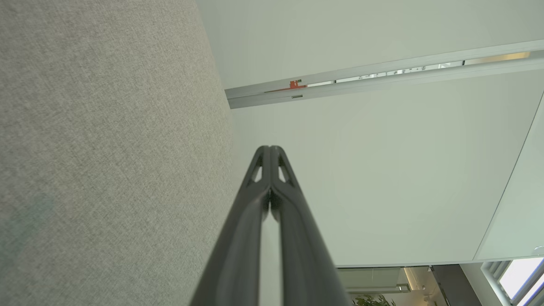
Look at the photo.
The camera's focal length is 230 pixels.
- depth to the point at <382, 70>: 64 centimeters.
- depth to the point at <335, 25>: 60 centimeters.
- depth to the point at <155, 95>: 21 centimeters.
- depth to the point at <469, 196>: 87 centimeters.
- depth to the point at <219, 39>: 64 centimeters.
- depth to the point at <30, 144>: 11 centimeters.
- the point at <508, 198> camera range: 86 centimeters.
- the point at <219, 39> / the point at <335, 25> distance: 33 centimeters.
